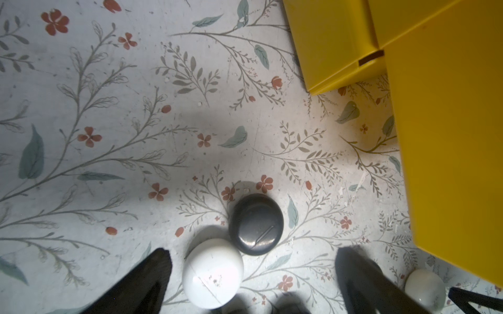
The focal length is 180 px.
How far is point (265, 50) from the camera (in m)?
0.17
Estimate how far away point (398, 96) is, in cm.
10.3
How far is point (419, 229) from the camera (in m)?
0.12
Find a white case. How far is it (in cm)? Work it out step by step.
Location: (212, 273)
Endpoints: (183, 269), (242, 277)
Apparent size = √((242 - 183)² + (277 - 269)²) = 60 px
True size ≈ 4.7 cm
Distance = focal length · true size / apparent size = 180 · 4.7 / 60 = 14.1 cm
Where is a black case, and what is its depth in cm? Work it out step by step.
Location: (256, 224)
Endpoints: (229, 219), (282, 230)
Apparent size = √((282 - 229)² + (230 - 219)²) = 54 px
True size ≈ 4.7 cm
Distance = focal length · true size / apparent size = 180 · 4.7 / 54 = 15.7 cm
